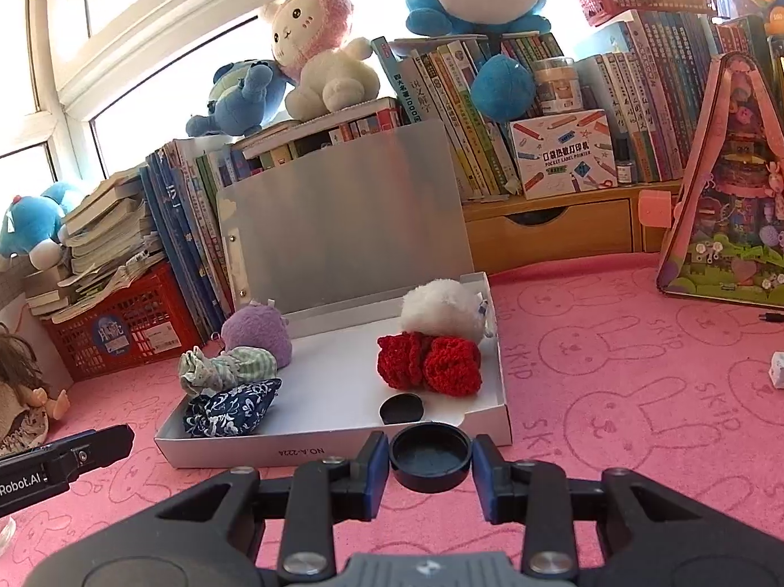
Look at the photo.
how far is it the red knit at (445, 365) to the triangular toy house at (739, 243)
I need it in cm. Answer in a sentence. The real-world distance between the red knit at (445, 365) and the triangular toy house at (739, 243) is approximately 30.4 centimeters.
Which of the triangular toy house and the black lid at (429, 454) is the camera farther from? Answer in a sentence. Ranking the triangular toy house and the black lid at (429, 454) by depth, the farther comes out as the triangular toy house.
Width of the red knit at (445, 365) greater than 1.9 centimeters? Yes.
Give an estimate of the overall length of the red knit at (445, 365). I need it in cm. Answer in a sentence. The object referred to as the red knit at (445, 365) is roughly 7.8 centimeters long.
